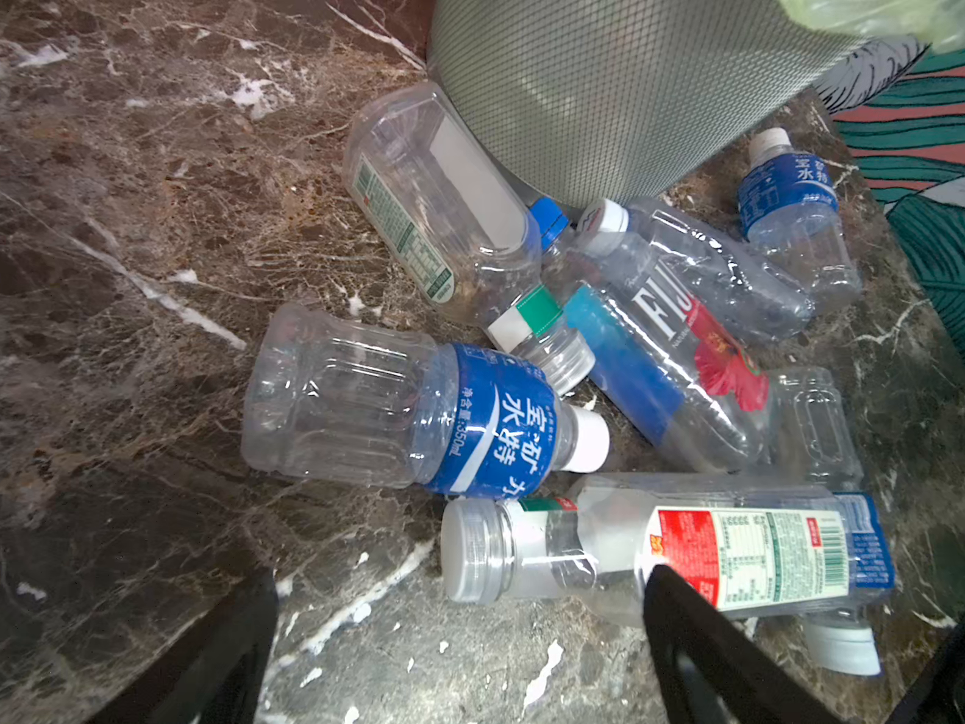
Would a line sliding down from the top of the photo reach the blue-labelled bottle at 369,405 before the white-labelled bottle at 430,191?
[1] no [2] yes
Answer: 1
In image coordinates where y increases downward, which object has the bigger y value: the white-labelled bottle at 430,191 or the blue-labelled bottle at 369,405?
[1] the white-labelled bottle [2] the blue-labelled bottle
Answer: 2
